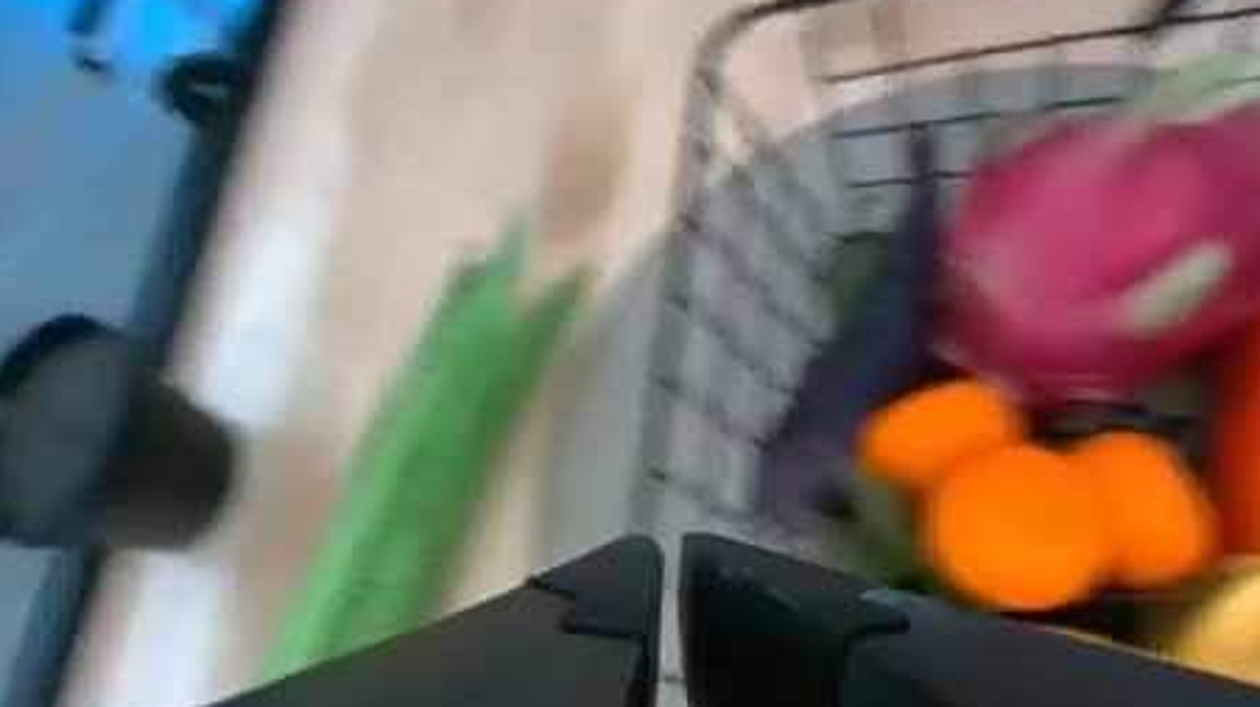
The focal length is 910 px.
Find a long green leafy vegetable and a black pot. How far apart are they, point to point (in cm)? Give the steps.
Long green leafy vegetable: at (428, 448), depth ~ 42.7 cm
Black pot: at (93, 465), depth ~ 44.6 cm
Offset in the image plane ~ 17.0 cm
Depth offset = 44.6 - 42.7 = 1.9 cm
Straight-line distance = sqrt(offset in the image plane**2 + depth offset**2) = sqrt(17.0**2 + 1.9**2) = 17.1 cm
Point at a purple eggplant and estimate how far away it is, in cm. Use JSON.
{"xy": [870, 364], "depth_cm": 31.7}
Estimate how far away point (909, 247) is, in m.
0.341
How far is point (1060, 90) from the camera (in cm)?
44.6
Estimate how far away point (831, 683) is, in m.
0.064
